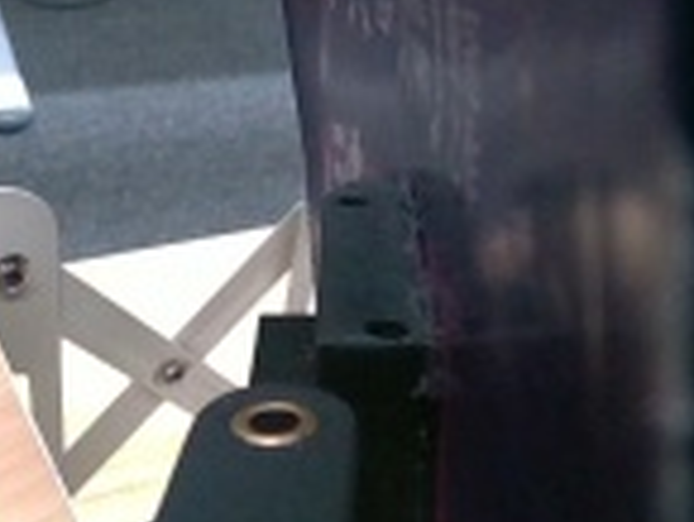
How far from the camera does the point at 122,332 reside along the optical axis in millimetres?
243

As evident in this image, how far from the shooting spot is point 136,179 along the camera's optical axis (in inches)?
57.30

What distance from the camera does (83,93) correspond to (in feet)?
5.213

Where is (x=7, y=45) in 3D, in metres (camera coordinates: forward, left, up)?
(1.592, 0.528, 0.335)

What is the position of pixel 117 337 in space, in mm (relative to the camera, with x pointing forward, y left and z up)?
(243, 53, -18)

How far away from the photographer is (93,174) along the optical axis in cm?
144.7

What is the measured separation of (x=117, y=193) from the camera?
4.680 feet

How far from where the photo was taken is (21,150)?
146.2cm

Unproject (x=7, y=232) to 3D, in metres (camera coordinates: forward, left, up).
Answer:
(0.205, 0.067, 0.006)

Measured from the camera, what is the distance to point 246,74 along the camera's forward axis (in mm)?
1701

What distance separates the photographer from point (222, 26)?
5.902 feet

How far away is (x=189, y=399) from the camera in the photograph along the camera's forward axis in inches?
10.70
